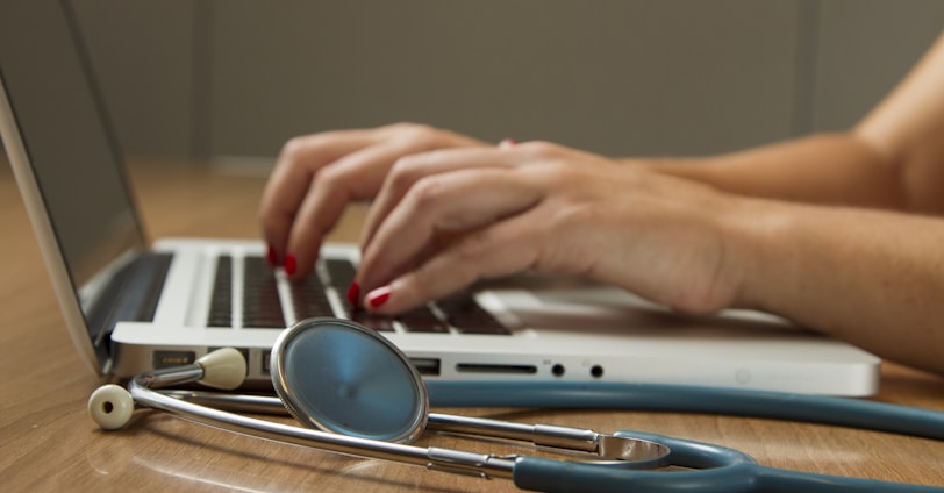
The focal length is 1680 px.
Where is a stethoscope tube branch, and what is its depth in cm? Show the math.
Location: (313, 436)
Edge pixels: (128, 391), (512, 474)
Span in the image = √((512 − 128)² + (474 − 391)²) = 393 px
True span ≈ 9.5 cm
Distance = focal length × true span ÷ span in the image = 1680 × 9.5 ÷ 393 = 40.6 cm
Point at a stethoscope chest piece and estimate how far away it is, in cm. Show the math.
Location: (348, 381)
Edge pixels: (274, 344), (426, 419)
Span in the image = √((426 − 274)² + (419 − 344)²) = 169 px
True span ≈ 4.3 cm
Distance = focal length × true span ÷ span in the image = 1680 × 4.3 ÷ 169 = 42.7 cm
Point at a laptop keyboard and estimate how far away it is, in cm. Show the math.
Location: (321, 305)
Edge pixels: (214, 288), (509, 333)
Span in the image = √((509 − 214)² + (333 − 288)²) = 298 px
True span ≈ 10.3 cm
Distance = focal length × true span ÷ span in the image = 1680 × 10.3 ÷ 298 = 58.1 cm
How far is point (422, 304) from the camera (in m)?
0.570
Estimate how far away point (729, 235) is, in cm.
57.4
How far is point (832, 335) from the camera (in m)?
0.562
